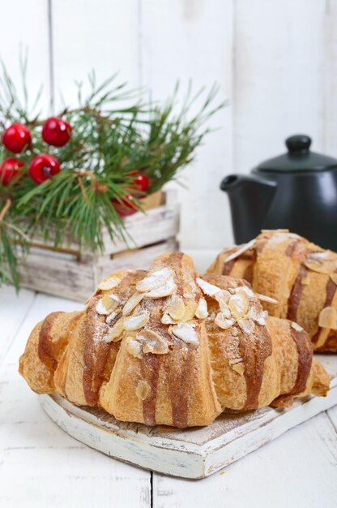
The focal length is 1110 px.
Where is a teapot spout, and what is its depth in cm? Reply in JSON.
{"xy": [248, 204], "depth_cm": 87.0}
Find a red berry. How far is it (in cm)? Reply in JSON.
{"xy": [44, 168], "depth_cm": 85.8}
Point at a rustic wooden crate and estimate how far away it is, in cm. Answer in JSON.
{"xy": [116, 255], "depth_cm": 90.8}
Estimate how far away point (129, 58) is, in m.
1.109
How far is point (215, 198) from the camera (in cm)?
115.4
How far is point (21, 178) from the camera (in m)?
0.884
